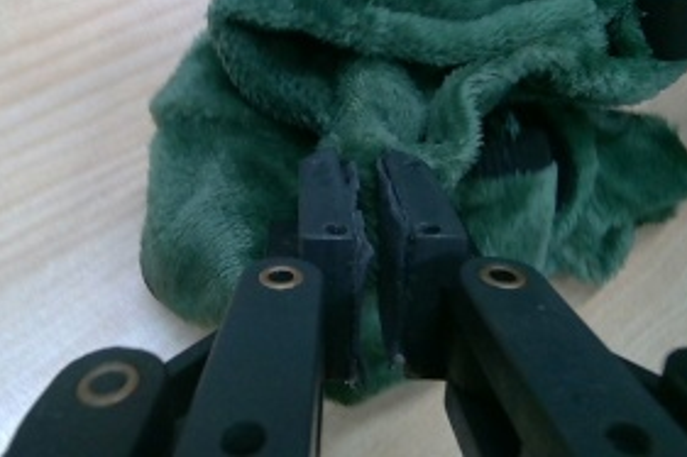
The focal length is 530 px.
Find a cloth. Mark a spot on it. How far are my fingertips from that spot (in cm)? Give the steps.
Where the fingertips would meet: pixel (348, 199), depth ≈ 11.4 cm
Cloth: pixel (441, 45), depth ≈ 12.8 cm
Forward = object depth - fingertip depth = 12.8 - 11.4 = 1.4 cm
Right of the fingertips ≈ 2.4 cm
Down from the fingertips ≈ -3.6 cm
Total distance = √(forward² + right² + down²) = √(1.4² + 2.4² + (-3.6)²) = 4.5 cm
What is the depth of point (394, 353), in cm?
8.4
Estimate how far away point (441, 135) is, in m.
0.109
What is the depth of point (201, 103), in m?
0.119
